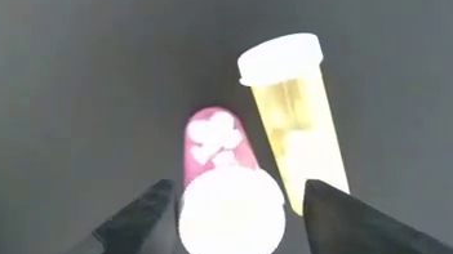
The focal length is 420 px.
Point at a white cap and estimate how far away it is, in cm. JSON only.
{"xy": [279, 59], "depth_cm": 12.8}
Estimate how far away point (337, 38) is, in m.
0.147
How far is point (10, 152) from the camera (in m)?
0.156
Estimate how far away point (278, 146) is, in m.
0.147
